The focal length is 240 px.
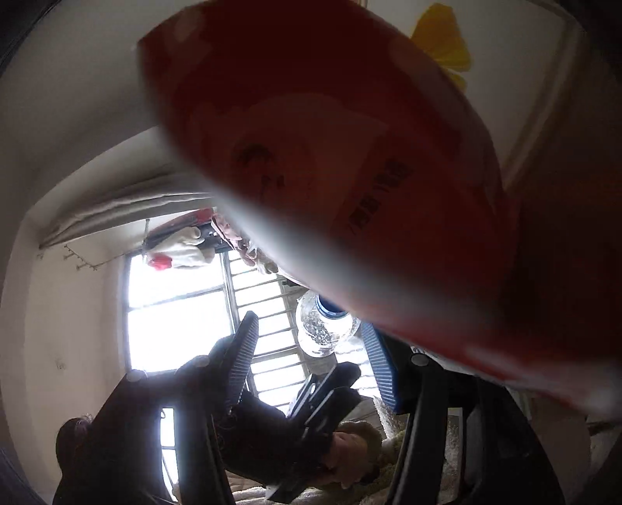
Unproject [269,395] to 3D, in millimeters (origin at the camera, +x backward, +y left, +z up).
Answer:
(-1805, 343, -1192)

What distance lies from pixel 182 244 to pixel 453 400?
198.3 centimetres

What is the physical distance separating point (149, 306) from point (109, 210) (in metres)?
1.303

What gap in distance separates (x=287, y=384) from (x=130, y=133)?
7.232 ft

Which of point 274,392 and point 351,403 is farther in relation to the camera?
point 274,392

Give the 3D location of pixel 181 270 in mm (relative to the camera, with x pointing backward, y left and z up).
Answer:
(-2206, 1306, -139)

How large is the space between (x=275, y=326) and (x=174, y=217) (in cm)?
126.8

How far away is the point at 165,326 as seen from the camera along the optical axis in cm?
200.0

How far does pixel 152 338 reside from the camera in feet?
6.347

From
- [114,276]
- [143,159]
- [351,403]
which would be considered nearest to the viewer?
[351,403]

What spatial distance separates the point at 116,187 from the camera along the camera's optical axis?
1.132 meters

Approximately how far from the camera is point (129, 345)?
1.836 metres

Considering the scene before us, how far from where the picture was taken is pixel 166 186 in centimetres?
116.3

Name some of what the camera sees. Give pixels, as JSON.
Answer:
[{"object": "bag", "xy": [350, 155]}]

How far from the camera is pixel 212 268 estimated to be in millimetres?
2218

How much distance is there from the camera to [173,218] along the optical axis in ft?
5.754

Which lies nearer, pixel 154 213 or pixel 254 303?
pixel 154 213

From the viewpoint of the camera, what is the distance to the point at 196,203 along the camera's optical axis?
1215 millimetres
